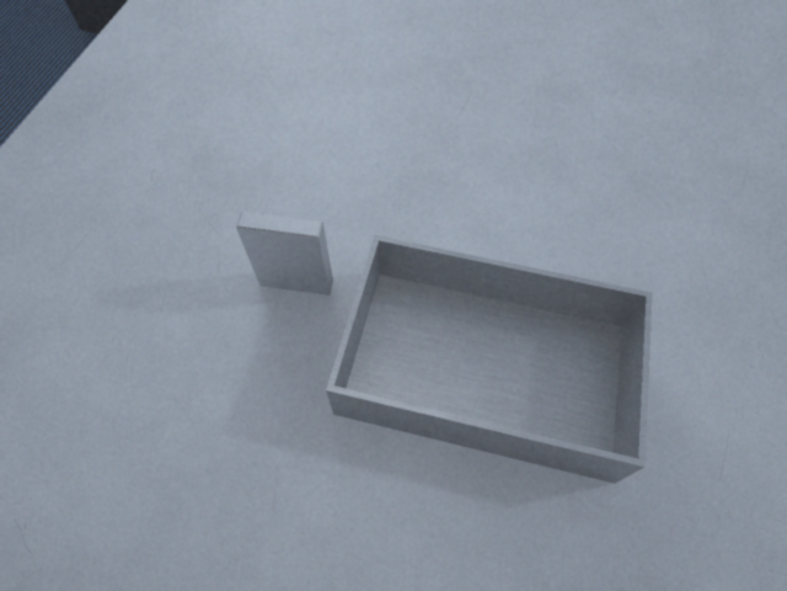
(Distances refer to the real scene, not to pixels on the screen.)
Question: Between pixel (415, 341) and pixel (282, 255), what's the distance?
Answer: about 0.088 m

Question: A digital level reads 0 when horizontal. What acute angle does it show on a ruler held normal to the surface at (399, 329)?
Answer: about 90°

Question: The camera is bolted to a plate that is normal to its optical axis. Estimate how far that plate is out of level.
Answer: about 28°

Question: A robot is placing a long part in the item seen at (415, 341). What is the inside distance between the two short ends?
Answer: about 0.144 m

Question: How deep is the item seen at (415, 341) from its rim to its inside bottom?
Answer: about 0.037 m

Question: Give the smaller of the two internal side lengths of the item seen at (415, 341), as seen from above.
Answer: about 0.086 m

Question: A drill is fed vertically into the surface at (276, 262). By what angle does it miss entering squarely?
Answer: about 90°

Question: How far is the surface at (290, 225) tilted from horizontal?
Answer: about 1°

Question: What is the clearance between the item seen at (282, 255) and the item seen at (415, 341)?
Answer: about 0.023 m

